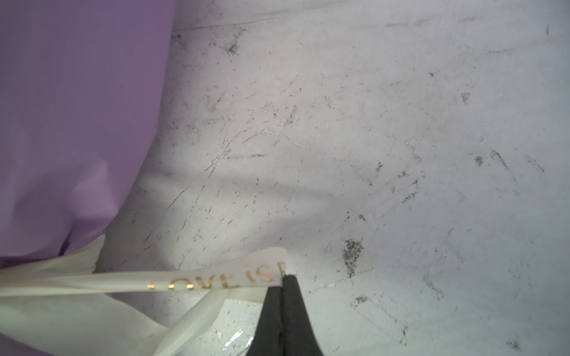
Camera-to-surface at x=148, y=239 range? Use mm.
The surface at x=148, y=239 is at a depth of 147 mm.
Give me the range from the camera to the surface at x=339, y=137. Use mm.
The camera sees the surface at x=339, y=137 at a depth of 170 mm.
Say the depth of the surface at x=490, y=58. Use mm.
From where the picture was taken, the surface at x=490, y=58 is about 192 mm away.
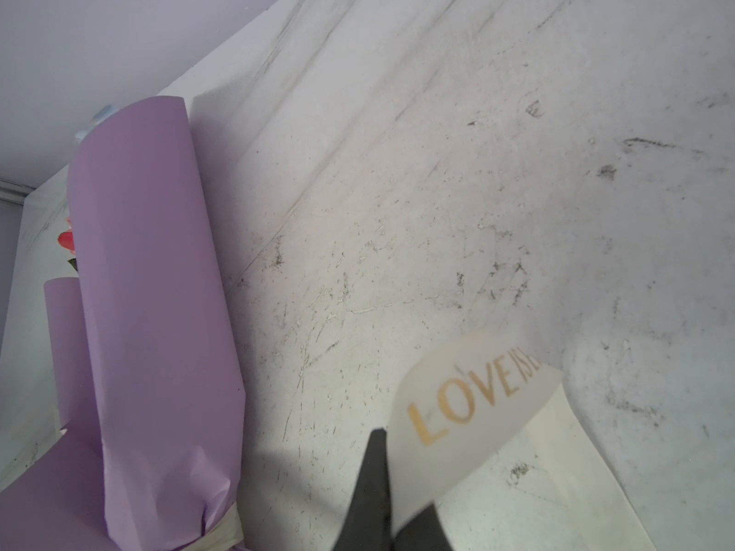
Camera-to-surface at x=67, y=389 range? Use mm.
The surface at x=67, y=389 is at a depth of 254 mm.
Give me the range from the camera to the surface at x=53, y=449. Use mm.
The camera sees the surface at x=53, y=449 at a depth of 177 mm.
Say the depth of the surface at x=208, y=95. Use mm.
From where the picture was taken, the surface at x=208, y=95 is about 359 mm away.
